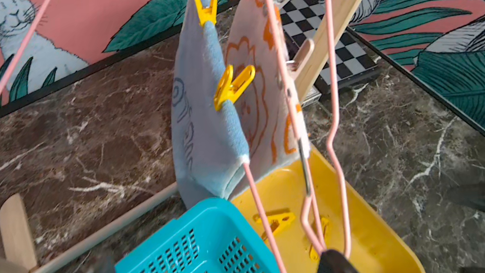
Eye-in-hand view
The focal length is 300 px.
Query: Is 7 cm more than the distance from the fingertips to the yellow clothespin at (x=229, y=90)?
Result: nope
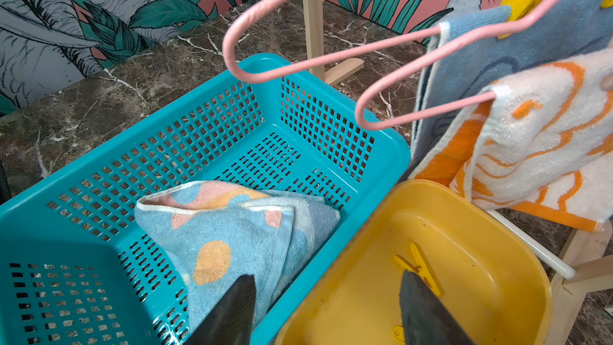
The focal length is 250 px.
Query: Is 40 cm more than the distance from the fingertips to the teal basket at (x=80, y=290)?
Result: yep
